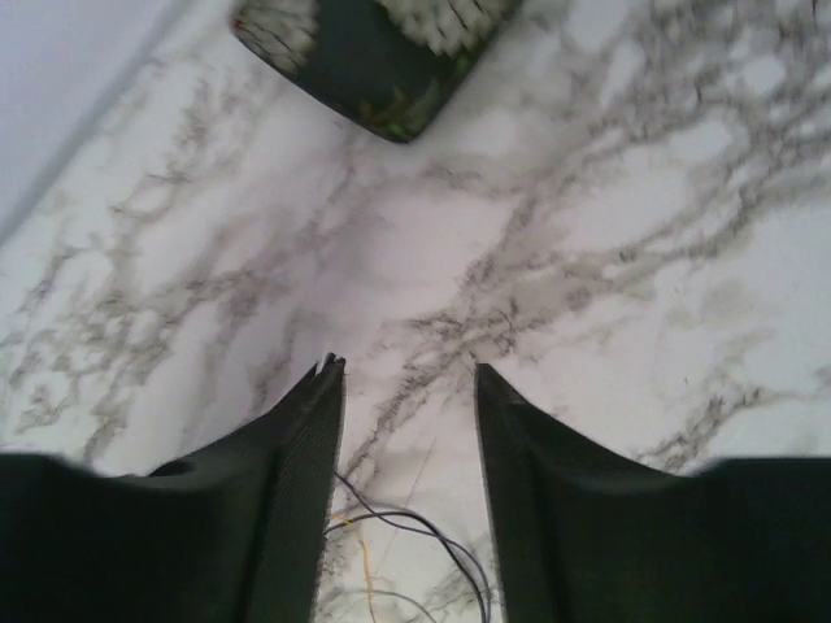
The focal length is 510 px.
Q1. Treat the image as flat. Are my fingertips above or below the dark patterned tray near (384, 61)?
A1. Below

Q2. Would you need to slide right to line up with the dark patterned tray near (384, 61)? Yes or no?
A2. No

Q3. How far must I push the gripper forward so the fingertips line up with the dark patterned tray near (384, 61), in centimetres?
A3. 27.5

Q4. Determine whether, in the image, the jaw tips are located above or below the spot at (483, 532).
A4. Above

